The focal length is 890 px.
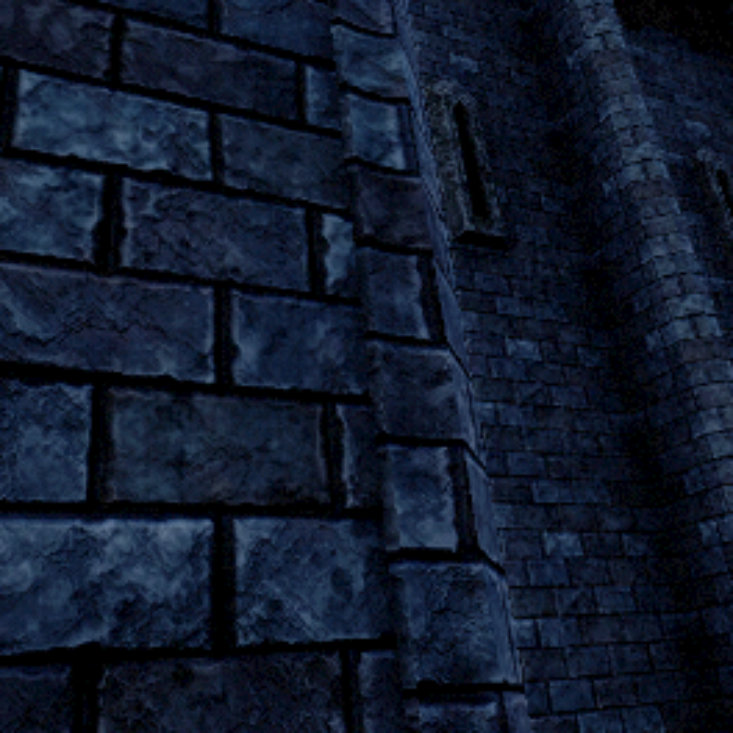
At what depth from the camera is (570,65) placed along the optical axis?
8523mm

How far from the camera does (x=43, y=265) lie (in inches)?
53.8

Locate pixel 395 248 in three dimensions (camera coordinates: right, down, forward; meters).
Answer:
(0.06, -0.24, 1.72)

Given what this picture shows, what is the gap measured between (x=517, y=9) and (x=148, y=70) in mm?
8483

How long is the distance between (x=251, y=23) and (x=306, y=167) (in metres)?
0.36

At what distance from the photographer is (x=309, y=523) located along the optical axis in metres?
1.44

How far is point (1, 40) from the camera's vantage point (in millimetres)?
1464

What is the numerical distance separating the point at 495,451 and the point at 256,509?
5.54 m

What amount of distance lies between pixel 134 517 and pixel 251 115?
2.60 feet

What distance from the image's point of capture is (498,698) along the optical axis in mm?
1478

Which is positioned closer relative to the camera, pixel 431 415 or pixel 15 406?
pixel 15 406

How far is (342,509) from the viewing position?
4.84 feet

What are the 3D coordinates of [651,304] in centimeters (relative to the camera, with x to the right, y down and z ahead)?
(236, -57, 750)

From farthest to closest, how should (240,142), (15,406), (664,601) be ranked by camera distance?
(664,601), (240,142), (15,406)

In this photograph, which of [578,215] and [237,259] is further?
[578,215]

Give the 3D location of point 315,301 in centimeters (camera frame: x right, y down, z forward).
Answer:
(-9, -13, 159)

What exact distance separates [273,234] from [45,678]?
2.55 feet

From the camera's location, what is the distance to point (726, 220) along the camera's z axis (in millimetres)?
9213

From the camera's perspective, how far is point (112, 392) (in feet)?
4.44

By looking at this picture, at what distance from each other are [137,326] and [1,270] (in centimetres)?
22

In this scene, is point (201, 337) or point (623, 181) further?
point (623, 181)

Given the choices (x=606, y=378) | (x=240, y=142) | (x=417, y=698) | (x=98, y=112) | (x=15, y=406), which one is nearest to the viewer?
(x=15, y=406)

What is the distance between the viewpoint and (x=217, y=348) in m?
1.46
